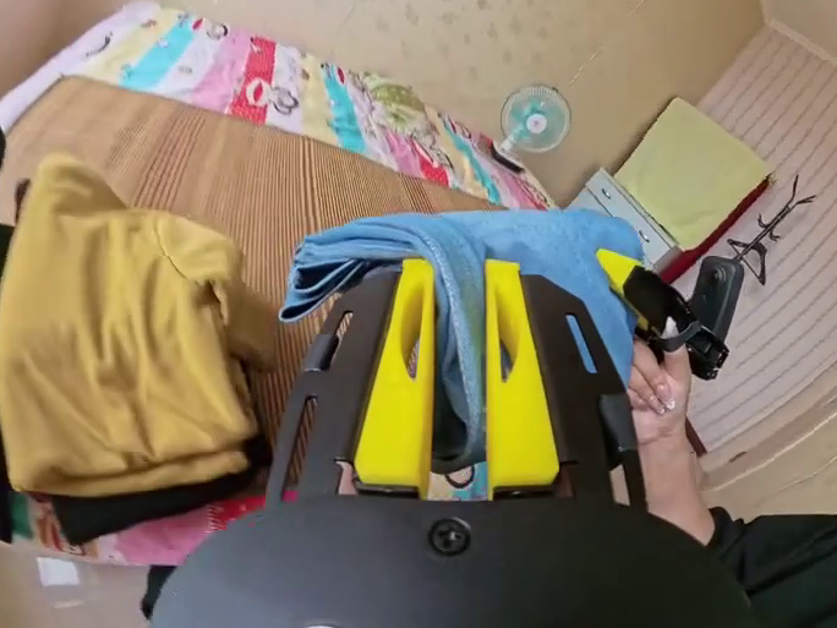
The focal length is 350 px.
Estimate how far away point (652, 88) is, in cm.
231.6
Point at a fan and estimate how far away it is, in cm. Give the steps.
Location: (536, 119)
Opposite edges: (505, 104), (550, 148)
Span in pixels = √((550 − 505)² + (148 − 104)²) = 63 px
True span ≈ 35.4 cm
Distance = focal length × true span / span in pixels = 350 × 35.4 / 63 = 196.7 cm
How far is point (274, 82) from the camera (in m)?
1.012
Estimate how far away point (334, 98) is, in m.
1.214
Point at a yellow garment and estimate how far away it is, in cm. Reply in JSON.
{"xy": [688, 171], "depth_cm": 236.1}
